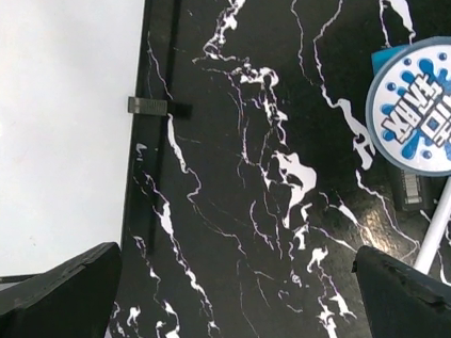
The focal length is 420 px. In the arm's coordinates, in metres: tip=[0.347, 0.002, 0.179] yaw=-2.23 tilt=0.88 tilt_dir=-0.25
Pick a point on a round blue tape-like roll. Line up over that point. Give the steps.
Round blue tape-like roll: pixel (439, 107)
Going straight down, the gripper lands at: (340, 208)
Offset right in the picture ≈ 0.063 m
Offset up in the picture ≈ 0.059 m
Picture right, in the arm's axes = (cos(yaw), sin(yaw)) = (cos(-2.23), sin(-2.23)) = (-0.612, -0.790)
Picture up, in the arm's axes = (-sin(yaw), cos(yaw)) = (0.790, -0.612)
Move = offset right · picture right + offset up · picture up = 0.063 · (-0.612, -0.790) + 0.059 · (0.790, -0.612) = (0.008, -0.086) m
Target = tip + move = (0.347, 0.002) + (0.008, -0.086) = (0.355, -0.084) m
Distance to move = √(0.008² + (-0.086)²) = 0.086 m
Lined up before moving (within 0.02 m)? 0.086 ≥ 0.02, so no
